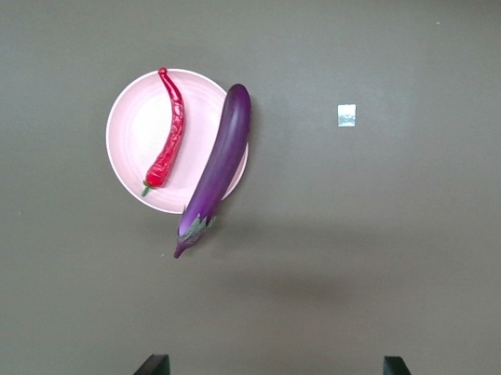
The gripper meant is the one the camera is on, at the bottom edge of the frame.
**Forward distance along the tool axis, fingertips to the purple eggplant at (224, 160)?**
12.7 in along the approach axis.

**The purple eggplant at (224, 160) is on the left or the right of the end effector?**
My answer: left.

